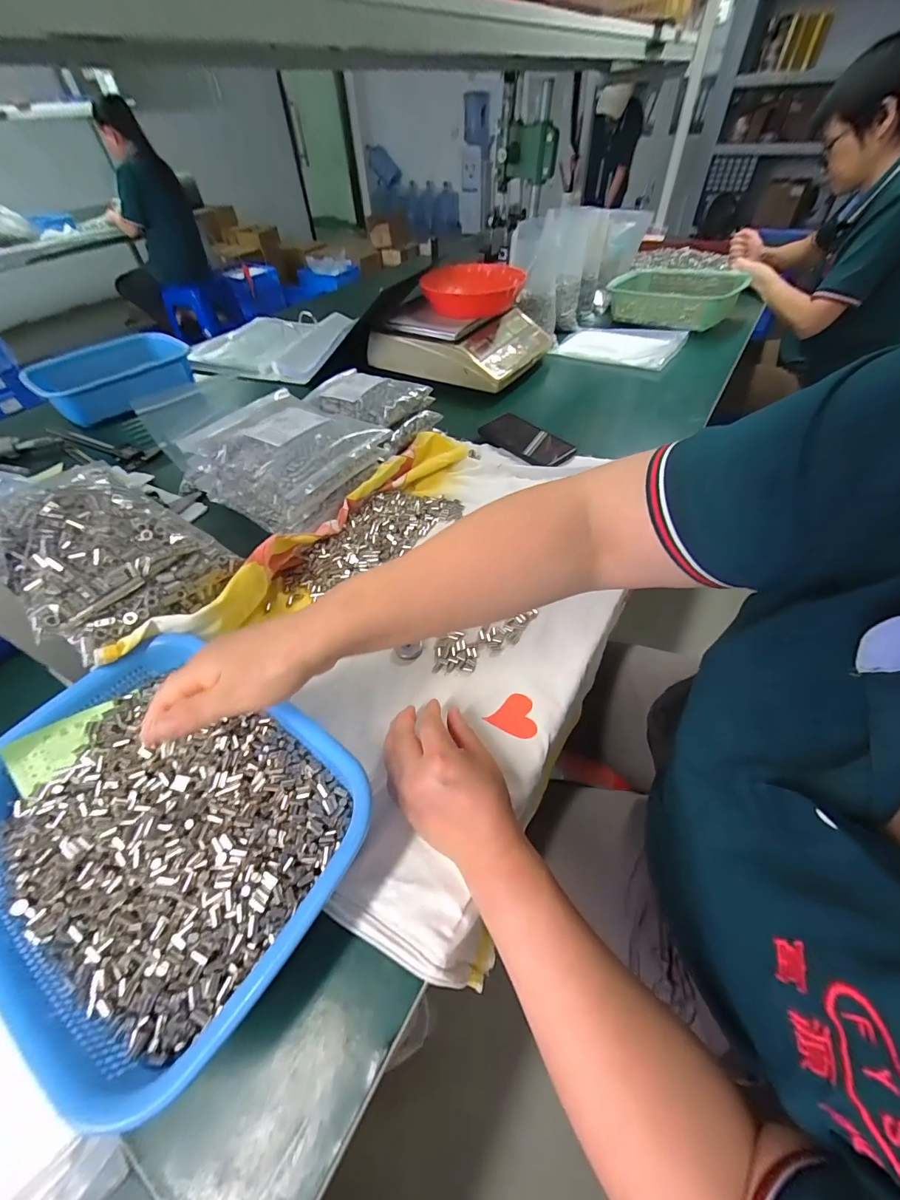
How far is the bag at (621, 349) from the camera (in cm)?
97.1
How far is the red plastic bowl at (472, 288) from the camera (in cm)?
87.8
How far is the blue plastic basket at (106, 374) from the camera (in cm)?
90.0
